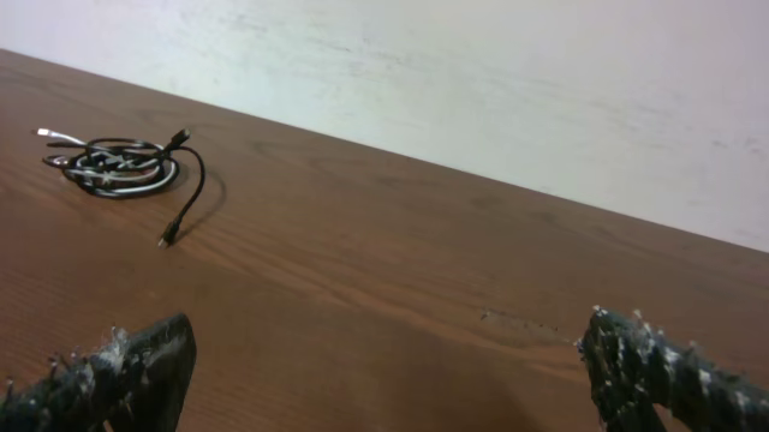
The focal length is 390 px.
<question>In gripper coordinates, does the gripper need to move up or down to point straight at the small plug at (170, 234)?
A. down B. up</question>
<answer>A</answer>
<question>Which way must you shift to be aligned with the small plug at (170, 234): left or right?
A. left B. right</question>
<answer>A</answer>
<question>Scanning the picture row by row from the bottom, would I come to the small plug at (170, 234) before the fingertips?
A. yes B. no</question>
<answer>B</answer>
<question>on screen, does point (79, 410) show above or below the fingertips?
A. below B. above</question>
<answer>A</answer>
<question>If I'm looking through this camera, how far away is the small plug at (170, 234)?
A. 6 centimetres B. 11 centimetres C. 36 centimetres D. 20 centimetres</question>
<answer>C</answer>
